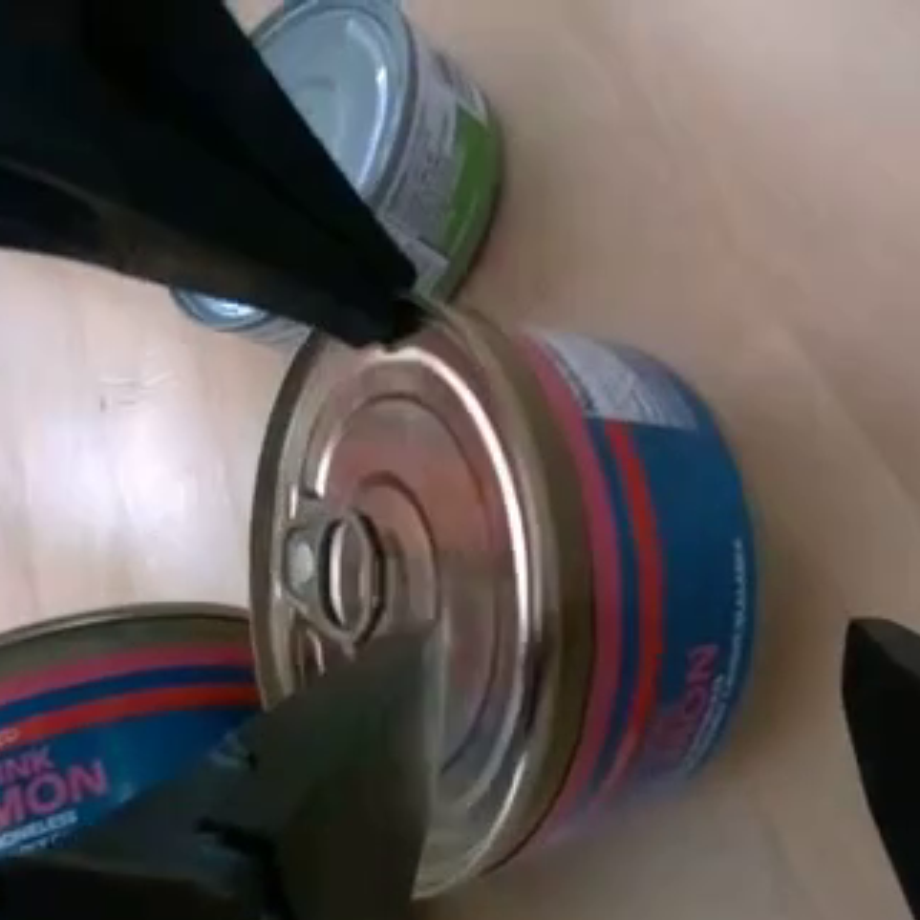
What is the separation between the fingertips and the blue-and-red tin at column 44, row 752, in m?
Estimated at 0.100 m.
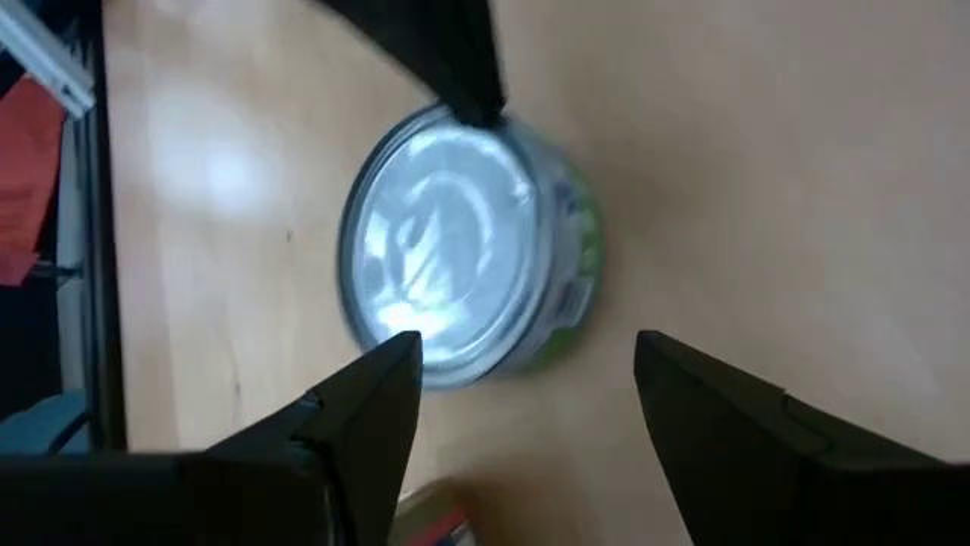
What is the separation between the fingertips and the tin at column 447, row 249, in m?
Estimated at 0.047 m.
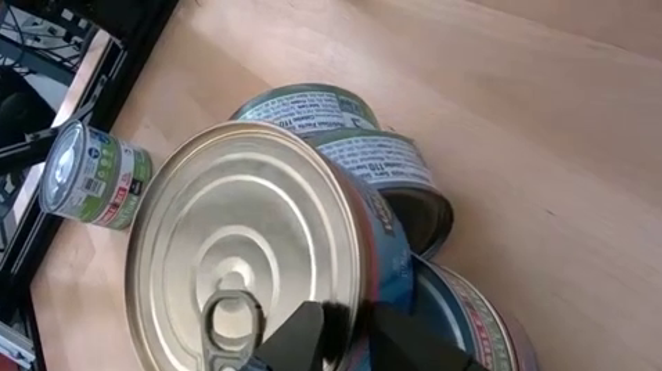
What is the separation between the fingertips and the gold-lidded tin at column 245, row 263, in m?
Estimated at 0.033 m.
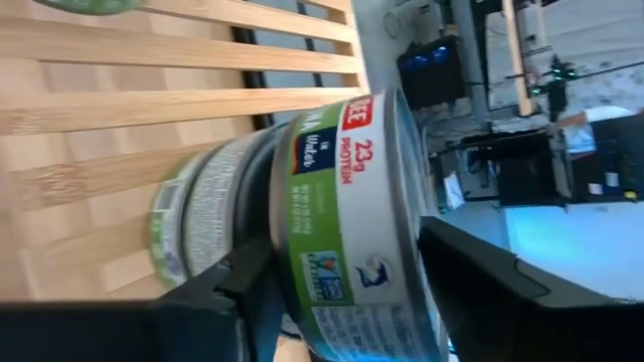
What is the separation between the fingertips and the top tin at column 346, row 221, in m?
Estimated at 0.025 m.
